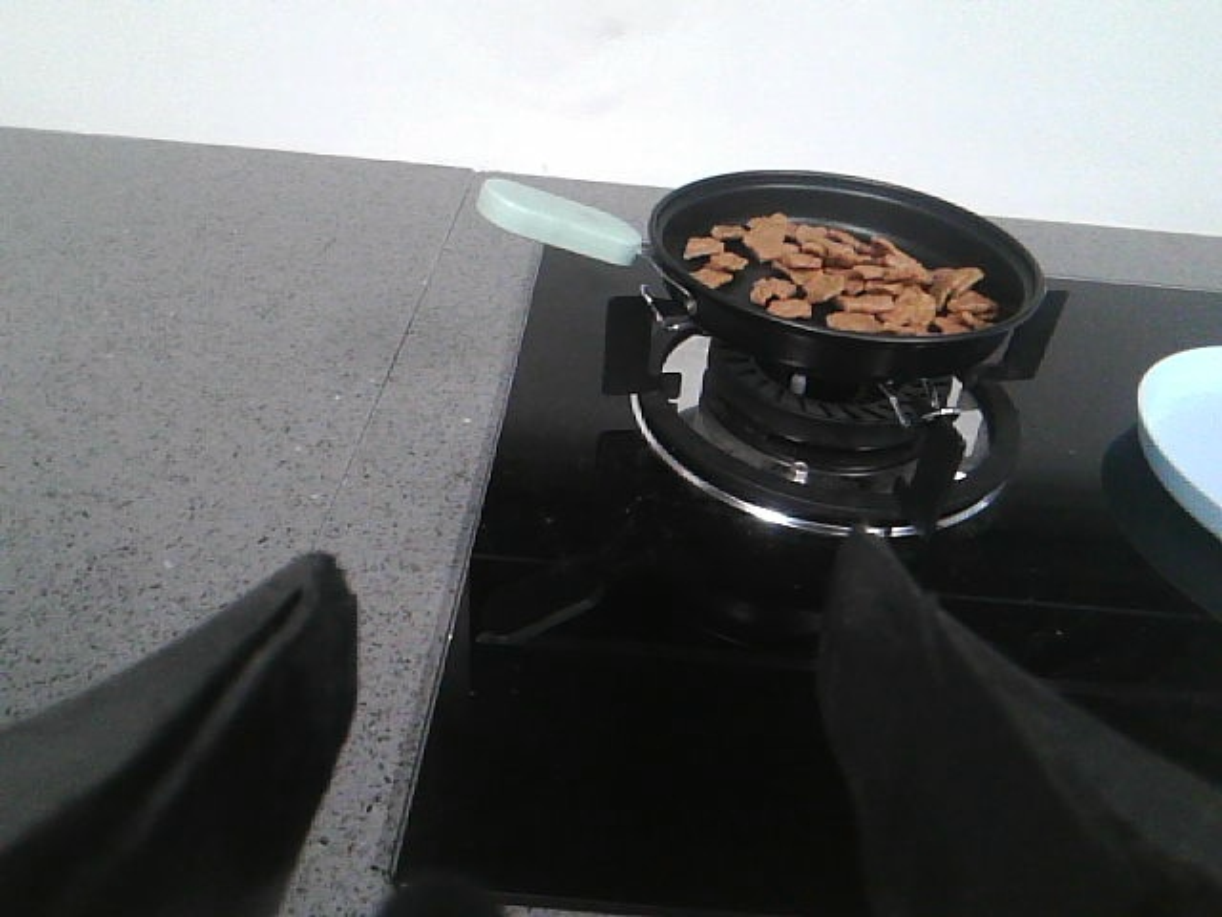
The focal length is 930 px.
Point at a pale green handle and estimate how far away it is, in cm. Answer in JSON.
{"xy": [527, 211], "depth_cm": 33.3}
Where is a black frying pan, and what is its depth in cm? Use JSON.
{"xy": [936, 230], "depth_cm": 44.9}
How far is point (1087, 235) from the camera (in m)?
0.66
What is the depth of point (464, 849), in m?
0.26
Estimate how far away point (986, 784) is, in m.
0.08
